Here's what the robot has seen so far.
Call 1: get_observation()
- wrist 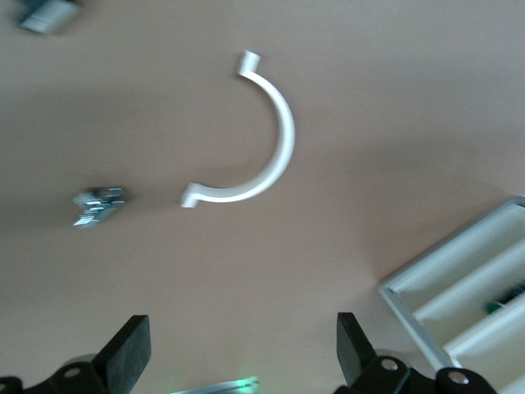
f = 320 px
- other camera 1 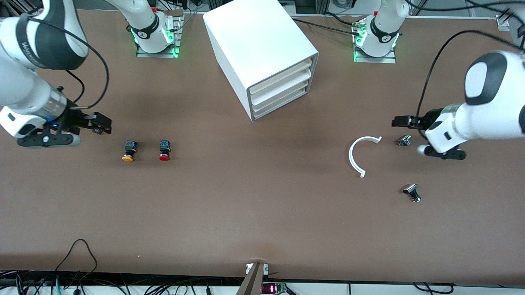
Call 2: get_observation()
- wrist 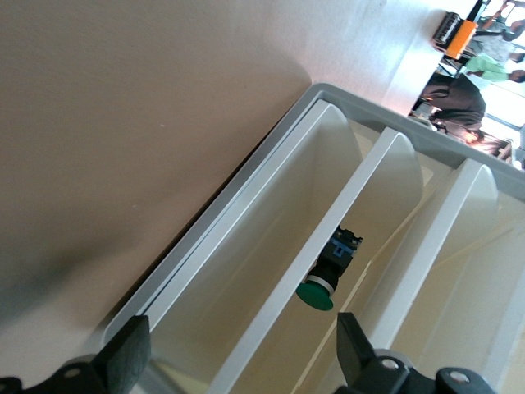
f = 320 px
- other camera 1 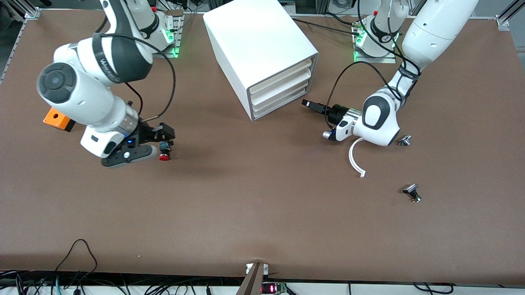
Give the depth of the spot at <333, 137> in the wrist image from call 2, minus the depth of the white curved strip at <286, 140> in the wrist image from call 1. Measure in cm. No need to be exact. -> -10 cm
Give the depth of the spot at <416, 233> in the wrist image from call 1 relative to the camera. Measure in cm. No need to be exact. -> Around 52 cm
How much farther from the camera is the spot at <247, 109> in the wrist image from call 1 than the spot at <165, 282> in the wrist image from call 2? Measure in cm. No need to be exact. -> 15 cm
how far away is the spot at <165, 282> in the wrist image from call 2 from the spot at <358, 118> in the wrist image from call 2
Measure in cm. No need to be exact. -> Around 21 cm
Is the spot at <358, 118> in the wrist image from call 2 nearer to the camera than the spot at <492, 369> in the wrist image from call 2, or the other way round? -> The spot at <492, 369> in the wrist image from call 2
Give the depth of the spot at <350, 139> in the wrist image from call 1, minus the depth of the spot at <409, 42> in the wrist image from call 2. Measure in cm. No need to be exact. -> -13 cm
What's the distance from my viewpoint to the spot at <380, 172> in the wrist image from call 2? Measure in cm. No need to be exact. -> Around 29 cm
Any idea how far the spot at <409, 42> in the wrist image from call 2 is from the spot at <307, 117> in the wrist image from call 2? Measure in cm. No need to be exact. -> Around 41 cm
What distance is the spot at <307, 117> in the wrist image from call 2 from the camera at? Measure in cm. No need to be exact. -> Around 27 cm
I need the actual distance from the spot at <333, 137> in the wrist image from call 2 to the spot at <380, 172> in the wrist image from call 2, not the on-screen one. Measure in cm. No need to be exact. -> Around 5 cm
